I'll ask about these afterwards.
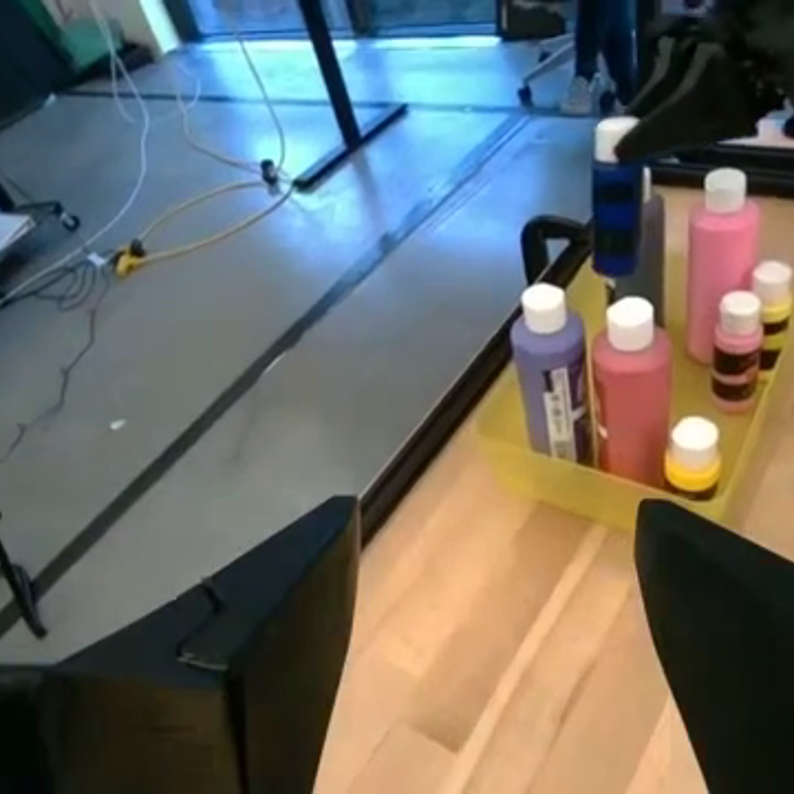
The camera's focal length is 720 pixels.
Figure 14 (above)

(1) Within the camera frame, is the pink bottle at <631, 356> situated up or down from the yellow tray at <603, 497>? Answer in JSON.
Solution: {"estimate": "up"}
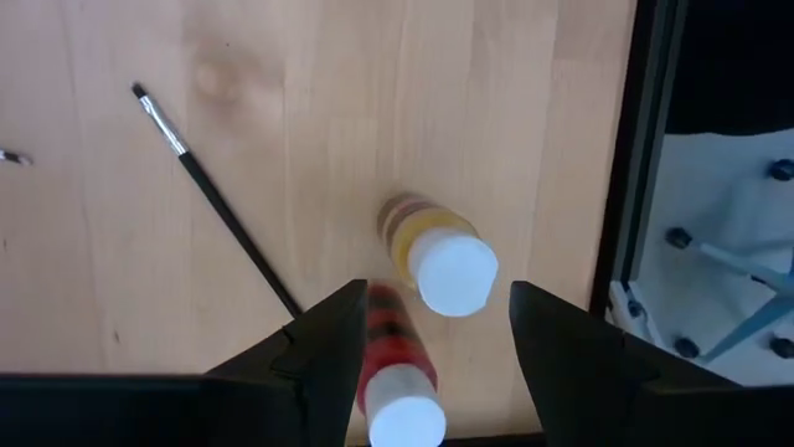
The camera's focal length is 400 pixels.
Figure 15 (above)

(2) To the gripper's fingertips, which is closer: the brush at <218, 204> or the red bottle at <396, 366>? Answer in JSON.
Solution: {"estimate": "red bottle"}
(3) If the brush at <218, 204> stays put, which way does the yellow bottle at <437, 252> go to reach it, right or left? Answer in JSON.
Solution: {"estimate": "left"}
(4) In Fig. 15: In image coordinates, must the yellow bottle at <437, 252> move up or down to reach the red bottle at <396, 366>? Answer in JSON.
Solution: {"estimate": "down"}
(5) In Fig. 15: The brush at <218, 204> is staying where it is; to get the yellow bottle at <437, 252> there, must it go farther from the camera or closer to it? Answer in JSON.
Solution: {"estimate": "farther"}
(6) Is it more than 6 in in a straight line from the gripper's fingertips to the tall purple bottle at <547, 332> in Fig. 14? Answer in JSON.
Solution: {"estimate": true}
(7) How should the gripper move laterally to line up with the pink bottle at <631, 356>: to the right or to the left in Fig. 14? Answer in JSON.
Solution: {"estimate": "right"}
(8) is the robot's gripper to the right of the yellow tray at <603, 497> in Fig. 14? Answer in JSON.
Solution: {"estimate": false}
